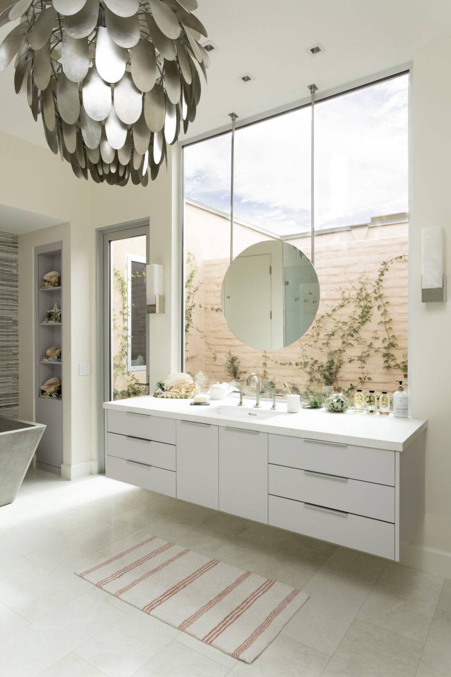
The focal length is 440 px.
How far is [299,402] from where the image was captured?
9.59ft

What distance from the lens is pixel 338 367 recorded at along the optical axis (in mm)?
2953

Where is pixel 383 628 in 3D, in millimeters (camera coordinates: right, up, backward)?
(722, -1325, -2020)

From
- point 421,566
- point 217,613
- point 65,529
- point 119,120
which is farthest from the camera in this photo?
point 65,529

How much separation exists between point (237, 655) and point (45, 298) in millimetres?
3638

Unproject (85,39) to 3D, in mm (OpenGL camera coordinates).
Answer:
(-397, 843, -1249)

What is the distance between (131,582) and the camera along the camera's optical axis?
2.38 meters

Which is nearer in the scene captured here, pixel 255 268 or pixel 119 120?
pixel 119 120

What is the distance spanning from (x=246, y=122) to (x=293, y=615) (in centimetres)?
326

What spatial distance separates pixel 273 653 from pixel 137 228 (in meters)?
3.30

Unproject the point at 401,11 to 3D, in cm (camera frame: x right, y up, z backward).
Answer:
(89, 165, -223)

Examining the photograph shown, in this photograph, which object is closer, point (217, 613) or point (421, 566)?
point (217, 613)

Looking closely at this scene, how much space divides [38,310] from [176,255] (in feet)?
5.43

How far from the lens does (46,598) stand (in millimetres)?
2258

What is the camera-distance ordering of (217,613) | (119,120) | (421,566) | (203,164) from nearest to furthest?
1. (119,120)
2. (217,613)
3. (421,566)
4. (203,164)

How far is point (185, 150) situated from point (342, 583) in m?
3.40

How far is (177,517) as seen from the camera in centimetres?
322

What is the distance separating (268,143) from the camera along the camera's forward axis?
332cm

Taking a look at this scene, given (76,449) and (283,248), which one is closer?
(283,248)

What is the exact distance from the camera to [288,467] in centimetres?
238

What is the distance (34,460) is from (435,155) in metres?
4.33

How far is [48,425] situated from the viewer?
14.2 ft

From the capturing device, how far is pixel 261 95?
3082 mm
